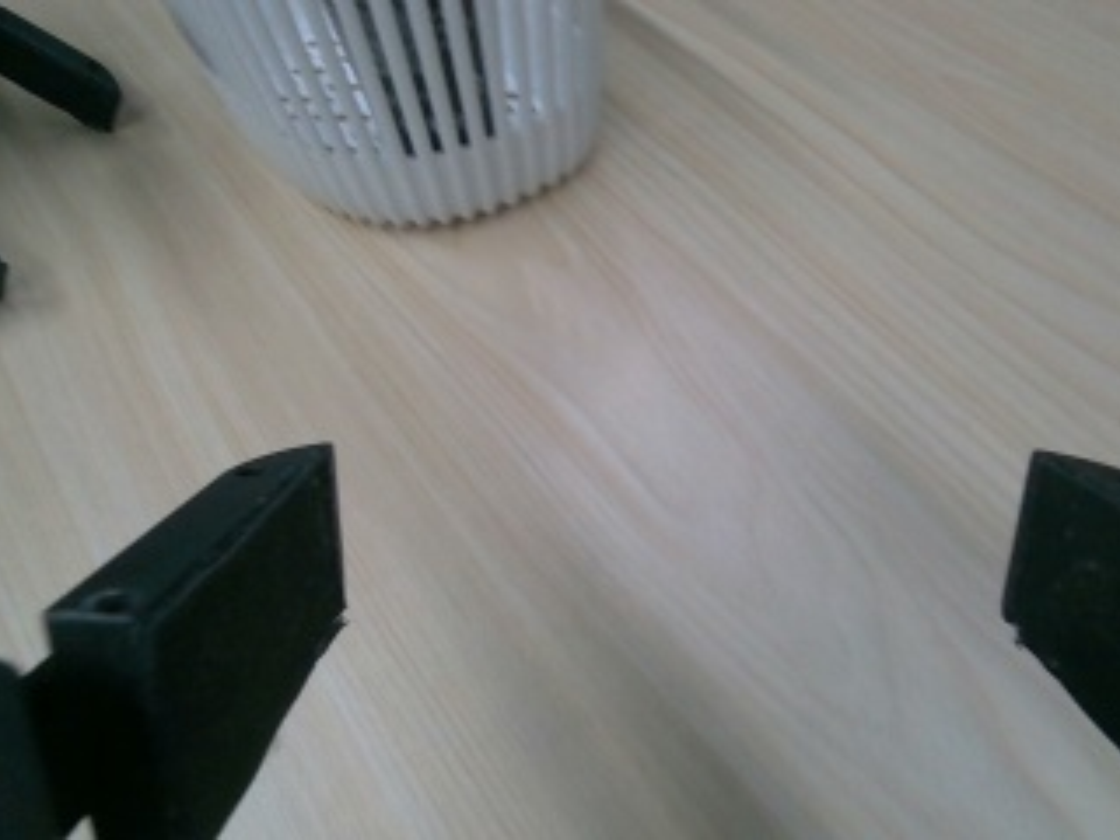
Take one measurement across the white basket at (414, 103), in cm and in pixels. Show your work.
True span ≈ 10.9 cm
Edge pixels: (232, 112), (596, 112)
Apparent span = 596 − 232 = 364 px
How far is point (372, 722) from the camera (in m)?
0.17
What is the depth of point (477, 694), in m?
0.17
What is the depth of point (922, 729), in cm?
16.6
